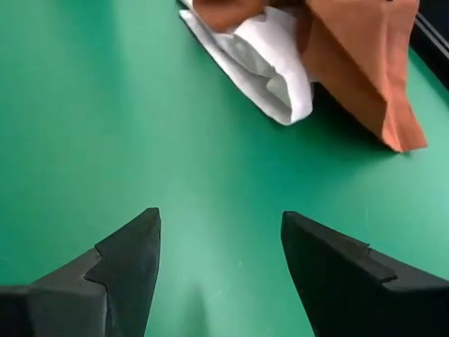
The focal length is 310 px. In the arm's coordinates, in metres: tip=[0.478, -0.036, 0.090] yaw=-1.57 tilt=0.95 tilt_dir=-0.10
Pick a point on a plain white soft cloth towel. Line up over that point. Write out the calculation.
Plain white soft cloth towel: at (252, 51)
Spot straight below the gripper: (189, 283)
Gap right in the image ~ 0.044 m
Gap up in the image ~ 0.171 m
Image right, in the arm's axes = (cos(yaw), sin(yaw)) = (cos(-1.57), sin(-1.57)) = (0.001, -1.000)
Image up, in the arm's axes = (-sin(yaw), cos(yaw)) = (1.000, 0.001)
Move = gap right * image right + gap up * image up = 0.044 * (0.001, -1.000) + 0.171 * (1.000, 0.001) = (0.171, -0.044) m
New position = tip + move = (0.478, -0.036) + (0.171, -0.044) = (0.649, -0.080) m
Distance to move = sqrt(0.171**2 + (-0.044)**2) = 0.177 m
Lined up before moving (within 0.02 m)? 0.177 >= 0.02, so no
